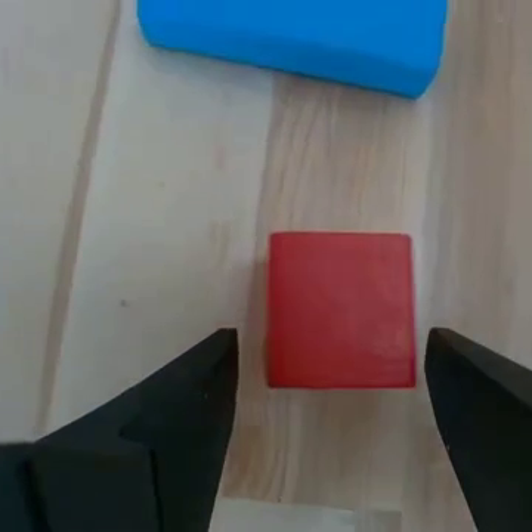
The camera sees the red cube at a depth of 94 mm.
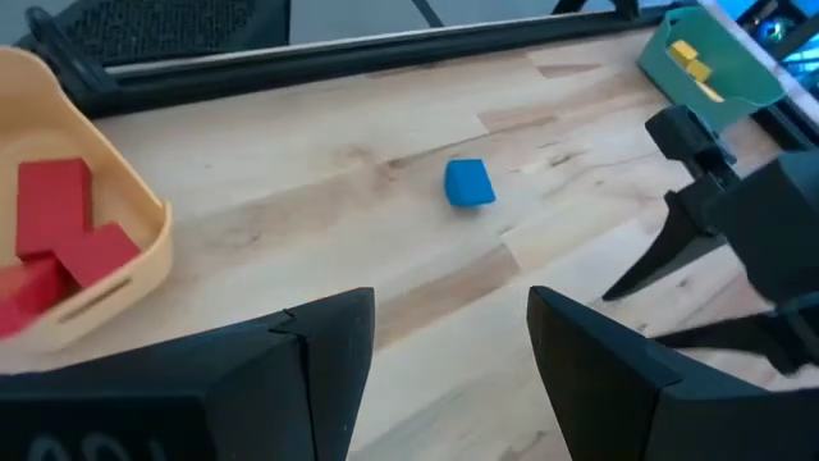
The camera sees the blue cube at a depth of 330 mm.
